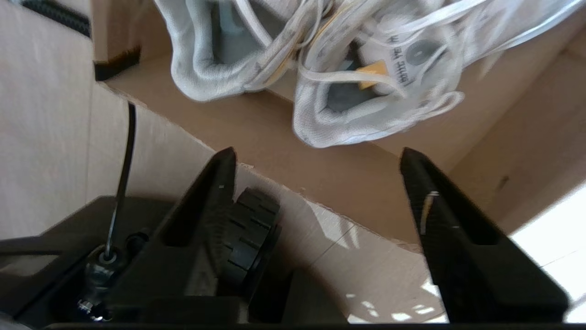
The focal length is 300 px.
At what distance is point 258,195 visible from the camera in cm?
38.8

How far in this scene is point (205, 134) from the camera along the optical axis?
0.227 m

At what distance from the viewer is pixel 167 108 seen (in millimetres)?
232

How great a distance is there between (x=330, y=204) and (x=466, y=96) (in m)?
0.165

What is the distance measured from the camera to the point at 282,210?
1.417ft

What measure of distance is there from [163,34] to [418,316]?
1.721 ft

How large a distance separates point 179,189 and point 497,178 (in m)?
0.432

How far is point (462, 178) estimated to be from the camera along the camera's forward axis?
268 mm

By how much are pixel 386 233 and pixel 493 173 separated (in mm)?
98

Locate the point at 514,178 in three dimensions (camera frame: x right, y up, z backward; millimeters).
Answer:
(156, -9, -206)

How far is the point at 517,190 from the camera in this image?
0.199 m

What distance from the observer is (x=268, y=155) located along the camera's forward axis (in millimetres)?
243

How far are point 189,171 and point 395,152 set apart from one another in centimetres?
30.2

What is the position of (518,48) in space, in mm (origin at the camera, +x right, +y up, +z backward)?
(183, 95, -238)

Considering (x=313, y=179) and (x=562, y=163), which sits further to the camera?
(x=313, y=179)

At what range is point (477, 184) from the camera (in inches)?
9.60

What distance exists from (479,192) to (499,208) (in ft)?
0.098

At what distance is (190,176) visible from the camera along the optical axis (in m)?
0.457

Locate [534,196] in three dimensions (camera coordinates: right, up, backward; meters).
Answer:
(0.151, -0.020, -0.184)
